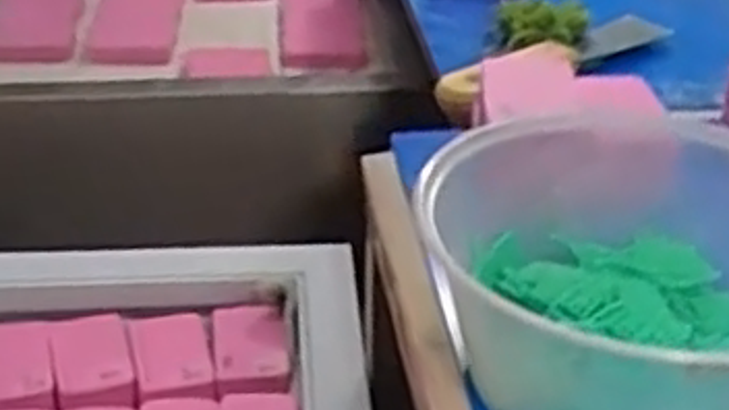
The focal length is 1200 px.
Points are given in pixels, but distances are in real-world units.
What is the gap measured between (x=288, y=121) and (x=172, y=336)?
20.4 cm

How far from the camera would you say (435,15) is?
0.839 meters

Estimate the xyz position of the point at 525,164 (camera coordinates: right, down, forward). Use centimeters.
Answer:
(6.8, -1.7, 51.0)

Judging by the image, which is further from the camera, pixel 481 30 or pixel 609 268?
pixel 481 30

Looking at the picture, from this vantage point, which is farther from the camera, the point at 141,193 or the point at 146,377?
the point at 141,193

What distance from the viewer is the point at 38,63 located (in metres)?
0.996

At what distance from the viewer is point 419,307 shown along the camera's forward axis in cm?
53.6

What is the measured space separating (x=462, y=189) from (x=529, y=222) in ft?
0.135

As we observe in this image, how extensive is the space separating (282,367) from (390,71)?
28.6 centimetres

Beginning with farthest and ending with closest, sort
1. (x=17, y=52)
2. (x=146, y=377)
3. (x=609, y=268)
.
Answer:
(x=17, y=52), (x=146, y=377), (x=609, y=268)

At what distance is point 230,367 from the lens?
29.40 inches

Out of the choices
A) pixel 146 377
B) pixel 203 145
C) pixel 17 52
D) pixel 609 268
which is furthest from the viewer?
pixel 17 52

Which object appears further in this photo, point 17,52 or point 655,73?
point 17,52

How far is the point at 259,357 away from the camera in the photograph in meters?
0.745

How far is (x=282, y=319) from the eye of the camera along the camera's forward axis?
2.556 ft

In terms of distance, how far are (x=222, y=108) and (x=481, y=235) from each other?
425mm

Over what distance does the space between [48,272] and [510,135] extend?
40.2 cm

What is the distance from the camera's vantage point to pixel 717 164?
0.524m

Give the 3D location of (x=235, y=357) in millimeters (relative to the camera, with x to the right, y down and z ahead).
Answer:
(-81, 95, 753)

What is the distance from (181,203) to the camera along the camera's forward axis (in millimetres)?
929

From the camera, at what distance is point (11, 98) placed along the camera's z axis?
87.0 centimetres

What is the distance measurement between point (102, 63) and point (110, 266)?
0.890 ft

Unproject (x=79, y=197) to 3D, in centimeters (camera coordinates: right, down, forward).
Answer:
(-22.1, -0.6, 93.0)
